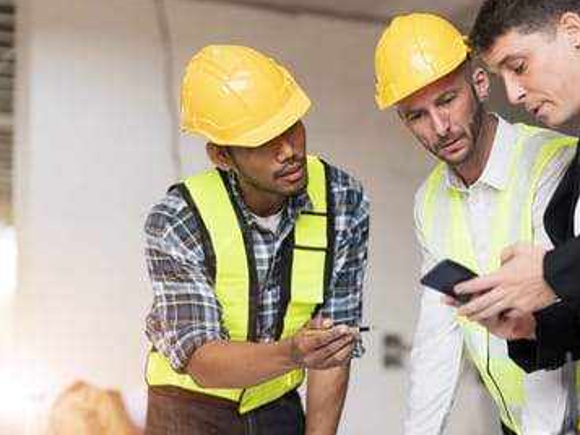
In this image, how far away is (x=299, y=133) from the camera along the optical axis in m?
2.44

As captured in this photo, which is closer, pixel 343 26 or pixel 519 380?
pixel 519 380

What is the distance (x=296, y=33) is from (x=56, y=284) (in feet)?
5.77

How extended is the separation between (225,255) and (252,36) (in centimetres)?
376

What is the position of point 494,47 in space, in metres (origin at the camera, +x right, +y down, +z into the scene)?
(0.30, -0.25, 1.79)

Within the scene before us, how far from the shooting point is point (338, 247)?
2552mm

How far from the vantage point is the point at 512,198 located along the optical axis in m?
2.37

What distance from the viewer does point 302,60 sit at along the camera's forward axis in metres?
6.17

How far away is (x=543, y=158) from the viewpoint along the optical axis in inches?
93.5

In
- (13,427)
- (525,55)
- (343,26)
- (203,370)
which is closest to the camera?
(525,55)

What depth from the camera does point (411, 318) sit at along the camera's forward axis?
619 cm

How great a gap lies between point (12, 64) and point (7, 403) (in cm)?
296

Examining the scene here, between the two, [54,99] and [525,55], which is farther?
[54,99]

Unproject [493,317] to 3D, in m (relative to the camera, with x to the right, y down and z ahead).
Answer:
(0.26, 0.13, 1.60)

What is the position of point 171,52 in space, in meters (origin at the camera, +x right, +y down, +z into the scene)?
(-0.56, -0.78, 5.86)

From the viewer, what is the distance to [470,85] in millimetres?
2443

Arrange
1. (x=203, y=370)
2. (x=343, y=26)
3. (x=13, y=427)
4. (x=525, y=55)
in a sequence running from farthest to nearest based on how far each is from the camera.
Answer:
(x=343, y=26) > (x=13, y=427) > (x=203, y=370) > (x=525, y=55)

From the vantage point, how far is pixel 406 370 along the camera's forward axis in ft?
20.3

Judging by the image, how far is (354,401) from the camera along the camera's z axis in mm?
6054

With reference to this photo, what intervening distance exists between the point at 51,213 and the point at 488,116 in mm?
3398

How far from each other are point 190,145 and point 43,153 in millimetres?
709

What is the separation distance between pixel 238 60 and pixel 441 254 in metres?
0.56
